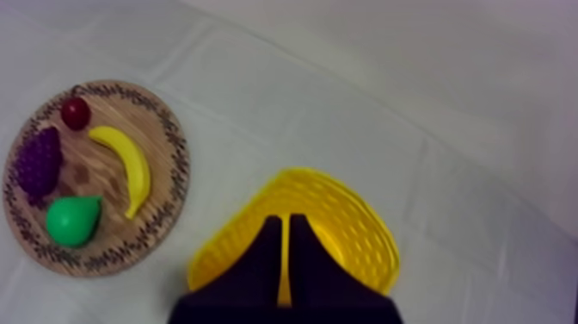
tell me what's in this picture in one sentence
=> a dark gripper is over a yellow basket on a pale cloth, next to a round wooden plate with a toy banana, a green pear-like fruit, purple grapes and a small red fruit.
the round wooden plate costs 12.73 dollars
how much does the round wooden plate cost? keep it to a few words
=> 12.73 dollars
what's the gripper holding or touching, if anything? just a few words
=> maybe the yellow basket's rim
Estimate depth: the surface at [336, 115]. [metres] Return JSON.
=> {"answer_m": 0.557}
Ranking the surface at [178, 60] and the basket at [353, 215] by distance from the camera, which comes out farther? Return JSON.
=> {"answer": "surface at [178, 60]"}
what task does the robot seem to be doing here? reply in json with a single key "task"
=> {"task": "moving toy fruit between the round plate and the basket"}
